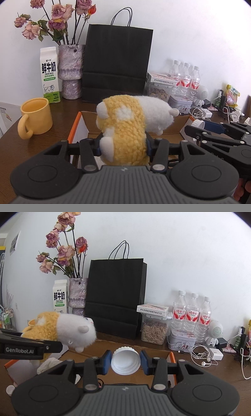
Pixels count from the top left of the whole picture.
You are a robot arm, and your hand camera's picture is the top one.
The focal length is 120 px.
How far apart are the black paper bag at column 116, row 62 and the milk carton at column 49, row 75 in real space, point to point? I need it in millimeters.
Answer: roughly 268 millimeters
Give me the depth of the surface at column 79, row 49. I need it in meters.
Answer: Around 0.398 meters.
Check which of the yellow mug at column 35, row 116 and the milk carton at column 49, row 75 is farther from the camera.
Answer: The farther one is the milk carton.
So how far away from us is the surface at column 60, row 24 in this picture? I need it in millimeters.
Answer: Around 280 millimeters.
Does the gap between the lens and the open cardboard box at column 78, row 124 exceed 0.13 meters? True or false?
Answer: true
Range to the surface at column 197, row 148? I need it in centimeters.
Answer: 7.6 centimeters, roughly.
